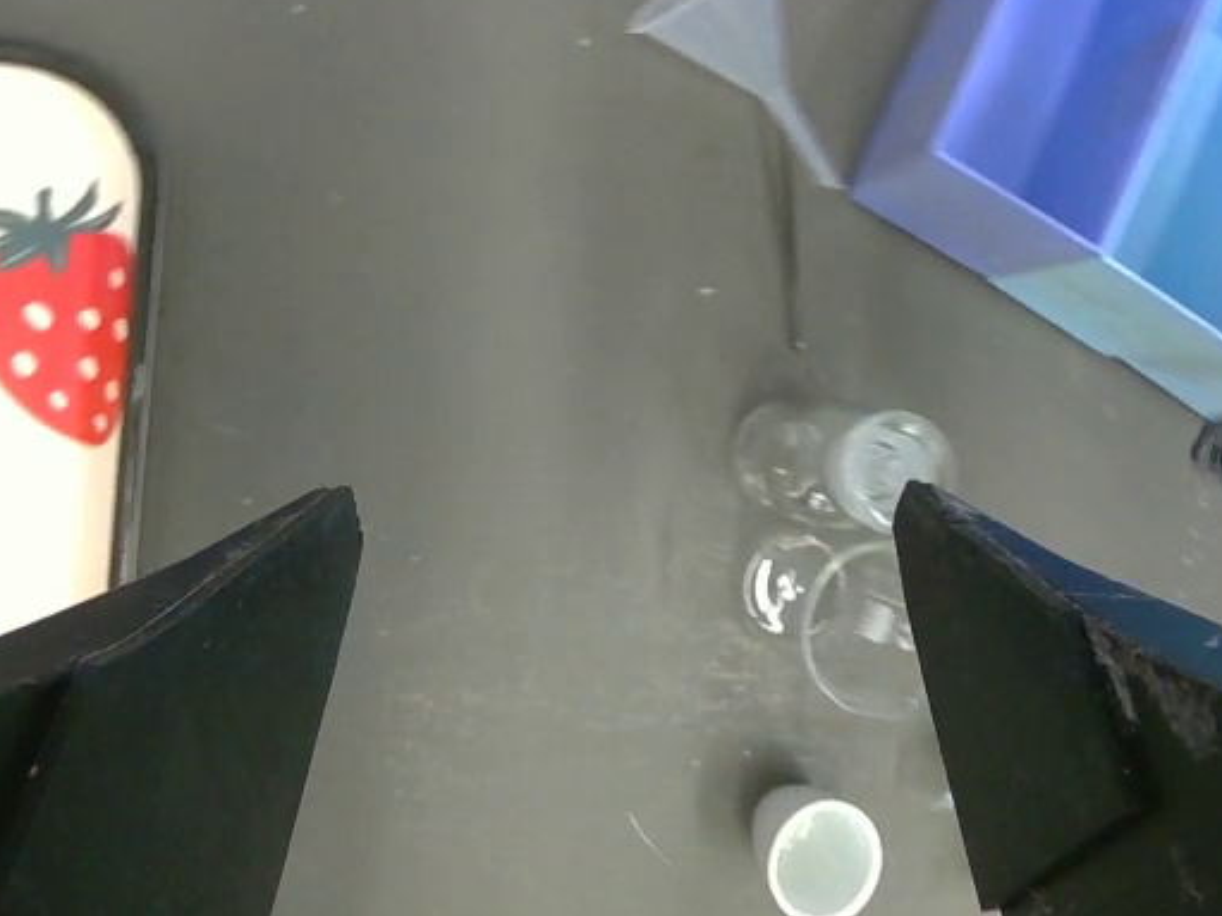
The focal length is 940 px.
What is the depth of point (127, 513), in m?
0.314
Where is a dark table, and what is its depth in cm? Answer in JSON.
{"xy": [441, 173], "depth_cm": 34.6}
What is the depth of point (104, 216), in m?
0.314
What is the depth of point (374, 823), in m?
0.338
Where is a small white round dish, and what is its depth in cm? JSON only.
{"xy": [819, 862], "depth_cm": 34.5}
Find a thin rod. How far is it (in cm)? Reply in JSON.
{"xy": [785, 254], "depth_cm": 37.8}
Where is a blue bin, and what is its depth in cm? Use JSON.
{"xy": [1132, 127], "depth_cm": 34.5}
